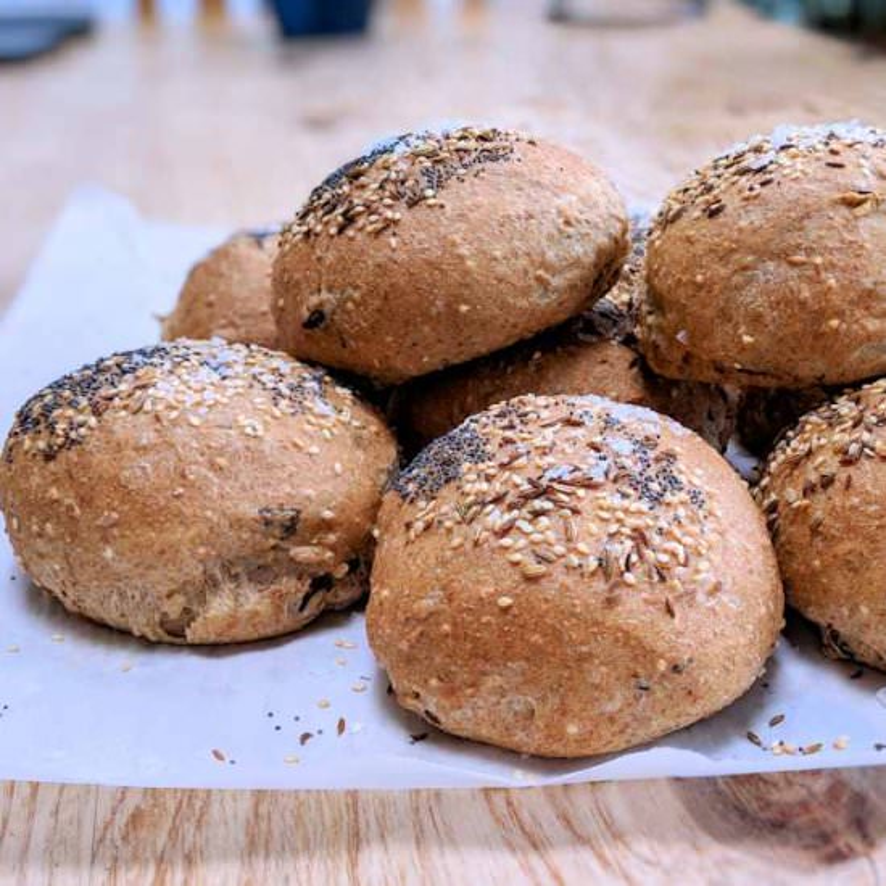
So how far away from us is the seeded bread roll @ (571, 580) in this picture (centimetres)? It's about 40.1cm away.
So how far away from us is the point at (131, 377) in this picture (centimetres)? It's about 47.5cm away.
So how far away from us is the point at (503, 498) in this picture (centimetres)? It's about 41.8cm away.
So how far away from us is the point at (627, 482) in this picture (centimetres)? It's about 41.9cm away.
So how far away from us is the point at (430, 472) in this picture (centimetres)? It's about 43.9cm away.
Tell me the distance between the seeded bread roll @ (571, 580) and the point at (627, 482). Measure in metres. Close to 0.032m.
